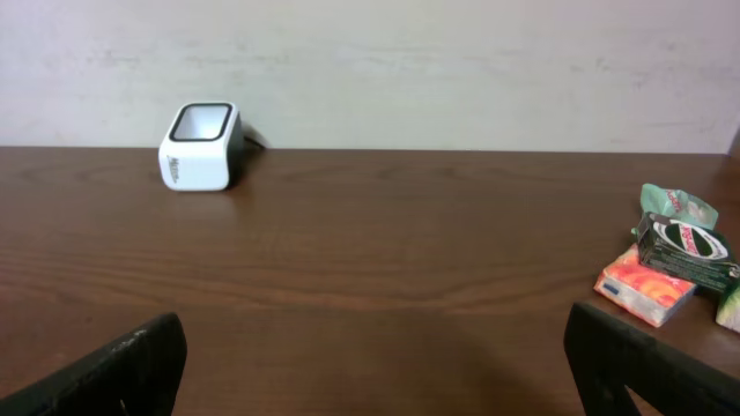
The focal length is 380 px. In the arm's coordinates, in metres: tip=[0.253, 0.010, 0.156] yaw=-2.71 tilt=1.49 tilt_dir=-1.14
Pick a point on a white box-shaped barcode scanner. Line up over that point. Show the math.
White box-shaped barcode scanner: at (201, 149)
Going straight down, the gripper lands: below the picture
Offset right in the picture: about -0.208 m
Offset up in the picture: about 0.374 m
Picture right, in the arm's axes = (cos(yaw), sin(yaw)) = (cos(-2.71), sin(-2.71)) = (-0.908, -0.418)
Picture up, in the arm's axes = (-sin(yaw), cos(yaw)) = (0.418, -0.908)
Move = offset right * picture right + offset up * picture up = -0.208 * (-0.908, -0.418) + 0.374 * (0.418, -0.908) = (0.345, -0.253) m
New position = tip + move = (0.253, 0.010) + (0.345, -0.253) = (0.598, -0.243) m
Length of the move = sqrt(0.345^2 + (-0.253)^2) = 0.428 m
Lined up before moving (within 0.02 m)? 0.428 >= 0.02, so no
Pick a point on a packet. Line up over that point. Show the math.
Packet: at (649, 292)
Going straight down, the gripper lands: below the picture
Offset right in the picture: about 0.226 m
Offset up in the picture: about 0.162 m
Picture right, in the arm's axes = (cos(yaw), sin(yaw)) = (cos(-2.71), sin(-2.71)) = (-0.908, -0.418)
Picture up, in the arm's axes = (-sin(yaw), cos(yaw)) = (0.418, -0.908)
Move = offset right * picture right + offset up * picture up = 0.226 * (-0.908, -0.418) + 0.162 * (0.418, -0.908) = (-0.137, -0.242) m
New position = tip + move = (0.253, 0.010) + (-0.137, -0.242) = (0.116, -0.232) m
Length of the move = sqrt((-0.137)^2 + (-0.242)^2) = 0.278 m
Lined up before moving (within 0.02 m)? 0.278 >= 0.02, so no
